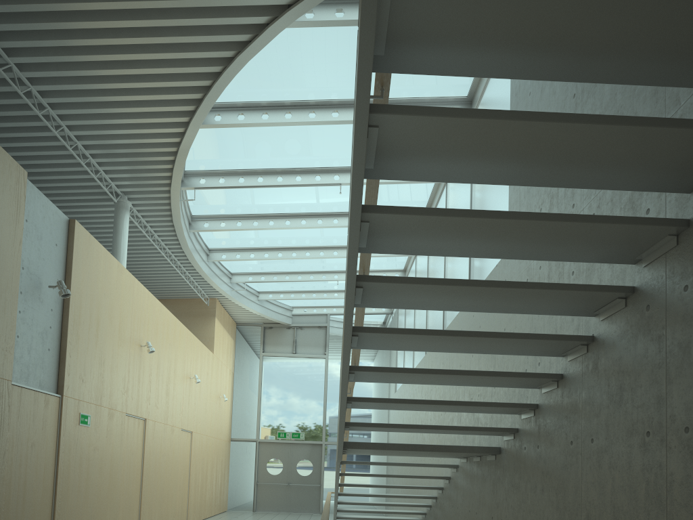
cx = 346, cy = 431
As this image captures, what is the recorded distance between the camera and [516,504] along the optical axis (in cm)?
497

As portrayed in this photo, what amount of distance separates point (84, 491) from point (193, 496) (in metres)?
5.72

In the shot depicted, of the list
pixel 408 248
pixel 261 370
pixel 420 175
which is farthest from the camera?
pixel 261 370

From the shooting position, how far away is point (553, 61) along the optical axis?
206 centimetres

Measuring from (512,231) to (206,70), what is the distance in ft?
15.4

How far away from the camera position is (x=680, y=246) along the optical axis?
8.88 feet

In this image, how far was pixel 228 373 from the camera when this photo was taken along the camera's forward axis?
1645 cm

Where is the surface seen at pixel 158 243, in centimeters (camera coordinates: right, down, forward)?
(-346, -348, 1059)

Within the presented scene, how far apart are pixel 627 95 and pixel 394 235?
5.61 feet

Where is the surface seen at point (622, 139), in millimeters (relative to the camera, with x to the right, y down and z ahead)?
(1076, -1143, 2243)

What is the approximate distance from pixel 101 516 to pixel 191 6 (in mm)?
5892

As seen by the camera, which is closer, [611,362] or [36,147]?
[611,362]

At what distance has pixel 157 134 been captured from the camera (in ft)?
23.2

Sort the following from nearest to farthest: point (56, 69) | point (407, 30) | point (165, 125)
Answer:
point (407, 30)
point (56, 69)
point (165, 125)

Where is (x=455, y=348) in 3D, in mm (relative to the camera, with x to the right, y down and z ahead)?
(738, -569, 3906)

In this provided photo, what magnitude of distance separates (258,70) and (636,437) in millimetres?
6080

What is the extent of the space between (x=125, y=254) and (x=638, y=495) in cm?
791

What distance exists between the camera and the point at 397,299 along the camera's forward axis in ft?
11.1

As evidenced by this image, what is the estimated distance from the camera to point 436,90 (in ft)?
23.4

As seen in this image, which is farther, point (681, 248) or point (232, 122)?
point (232, 122)

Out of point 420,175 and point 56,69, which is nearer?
point 420,175

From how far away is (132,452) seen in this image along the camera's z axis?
8.93 m

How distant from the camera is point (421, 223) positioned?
270 centimetres
